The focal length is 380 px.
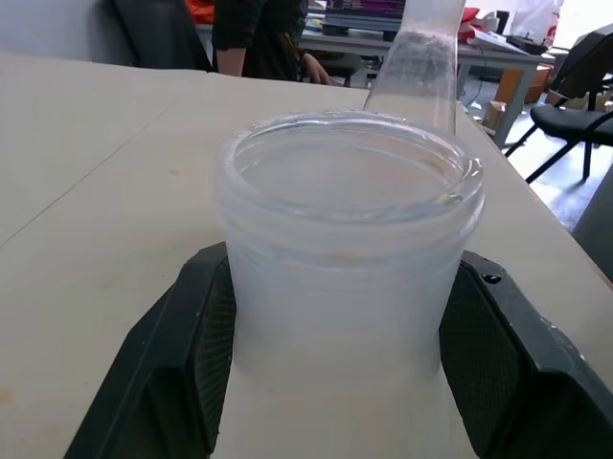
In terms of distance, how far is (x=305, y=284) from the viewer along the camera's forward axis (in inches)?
2.59

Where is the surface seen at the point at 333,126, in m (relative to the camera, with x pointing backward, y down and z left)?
(-0.096, -0.026, -0.008)

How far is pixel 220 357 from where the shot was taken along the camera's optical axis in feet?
0.23

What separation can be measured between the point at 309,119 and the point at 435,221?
4.7 centimetres

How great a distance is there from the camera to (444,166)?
80 millimetres

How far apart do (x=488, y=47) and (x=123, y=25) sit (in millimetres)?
1019

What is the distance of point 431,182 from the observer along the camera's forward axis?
84 millimetres

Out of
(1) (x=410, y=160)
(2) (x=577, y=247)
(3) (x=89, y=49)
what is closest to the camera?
(1) (x=410, y=160)

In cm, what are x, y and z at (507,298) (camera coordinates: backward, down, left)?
(-6.7, 1.3, -3.7)

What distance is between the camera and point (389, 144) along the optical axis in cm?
9.3

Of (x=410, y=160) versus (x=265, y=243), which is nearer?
(x=265, y=243)

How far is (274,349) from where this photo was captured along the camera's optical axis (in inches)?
3.04

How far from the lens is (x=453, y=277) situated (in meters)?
0.07

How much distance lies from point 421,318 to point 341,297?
1.9 cm

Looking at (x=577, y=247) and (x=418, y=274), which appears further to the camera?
(x=577, y=247)

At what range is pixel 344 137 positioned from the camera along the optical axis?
0.311 feet

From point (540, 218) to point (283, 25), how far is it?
81.6 cm

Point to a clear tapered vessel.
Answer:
(421, 58)
